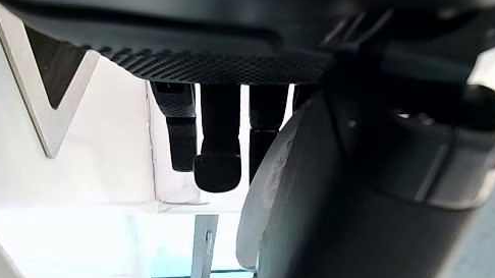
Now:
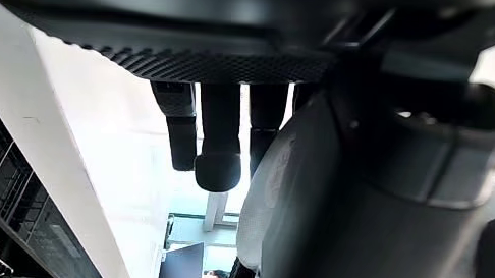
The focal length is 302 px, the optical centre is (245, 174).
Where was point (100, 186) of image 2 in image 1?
out of view
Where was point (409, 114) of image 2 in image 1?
on the gripper
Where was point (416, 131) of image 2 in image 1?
on the gripper
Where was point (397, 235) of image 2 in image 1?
on the gripper
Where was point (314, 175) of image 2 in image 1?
on the gripper
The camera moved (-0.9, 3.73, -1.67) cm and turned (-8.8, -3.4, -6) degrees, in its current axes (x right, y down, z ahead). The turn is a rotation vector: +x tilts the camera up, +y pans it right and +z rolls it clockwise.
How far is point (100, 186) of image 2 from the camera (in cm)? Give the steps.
In image 1: out of view, so can't triangulate
Depth by eye ≈ 25.1 cm
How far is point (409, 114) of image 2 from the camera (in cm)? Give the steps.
In image 1: it moves with the camera, so can't triangulate
Depth by eye ≈ 4.0 cm
